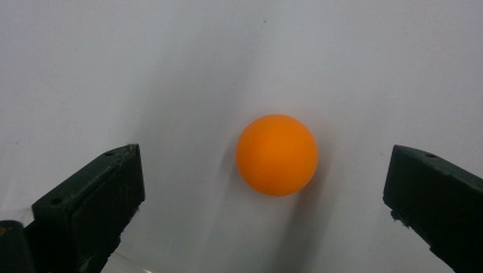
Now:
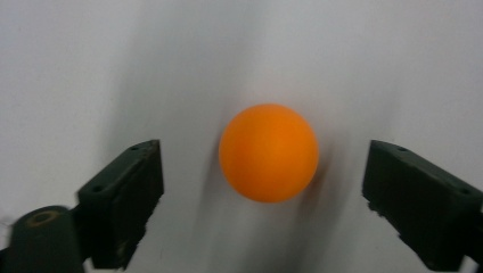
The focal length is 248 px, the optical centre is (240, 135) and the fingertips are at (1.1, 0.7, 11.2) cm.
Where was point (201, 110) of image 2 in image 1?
[218, 120]
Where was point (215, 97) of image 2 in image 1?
[232, 109]
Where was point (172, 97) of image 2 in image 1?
[194, 107]
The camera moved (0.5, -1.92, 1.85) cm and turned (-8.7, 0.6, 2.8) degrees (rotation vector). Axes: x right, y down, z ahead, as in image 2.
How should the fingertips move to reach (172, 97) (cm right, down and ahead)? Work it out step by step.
Match in image 1: (194, 107)
Lens distortion: small
With the camera's turn undone = (194, 107) rotated by (8.7, -0.6, -2.8) degrees = (188, 70)
Shift in y = 70 - 97 = -27 px
Pixels from centre = 70 - 135 = -65 px
Depth = (focal length * move down - pixels from centre * move ahead) / shift = (248 * (-1.92) - (-65) * 1.85) / (-27) = (-476.16 - (-120.25)) / (-27) = -355.91 / (-27) = 13.2 cm
Right of the camera = (x - centre x) * depth / focal length = (172 - 240) * 13.2 / 248 = -3.6 cm
Down from the camera = (y - centre y) * depth / focal length = (97 - 135) * 13.2 / 248 = -2.0 cm
Offset = (right, down, depth) - fingertips = (-3.6, -2.0, 13.2) - (1.1, 0.7, 11.2) = (-4.7, -2.7, 2.0) cm
Between the fingers? no
